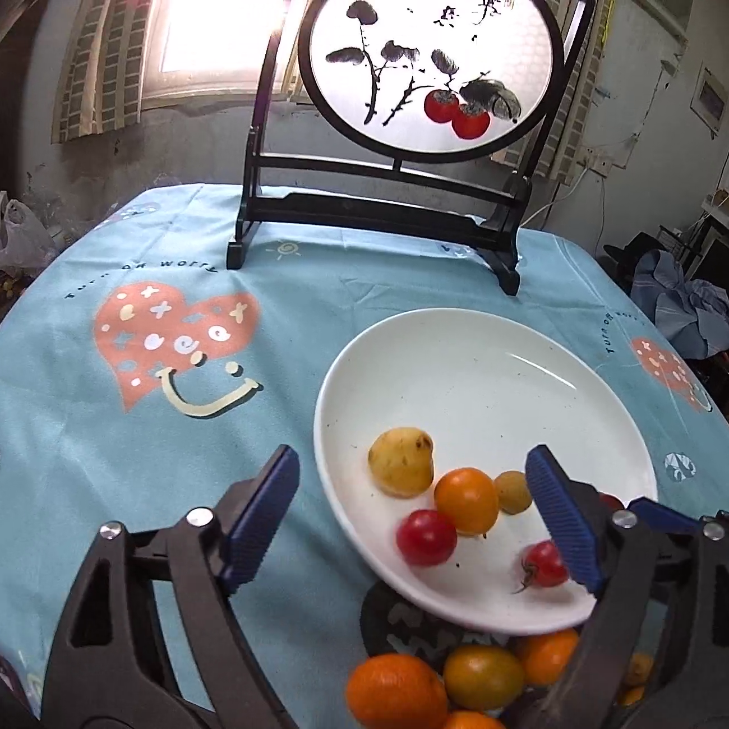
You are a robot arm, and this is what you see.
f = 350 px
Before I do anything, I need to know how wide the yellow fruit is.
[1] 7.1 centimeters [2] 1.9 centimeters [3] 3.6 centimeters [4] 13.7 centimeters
[3]
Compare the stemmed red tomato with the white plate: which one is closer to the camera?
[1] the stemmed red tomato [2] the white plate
[1]
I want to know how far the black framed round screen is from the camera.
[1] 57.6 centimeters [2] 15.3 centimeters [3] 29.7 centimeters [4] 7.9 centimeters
[3]
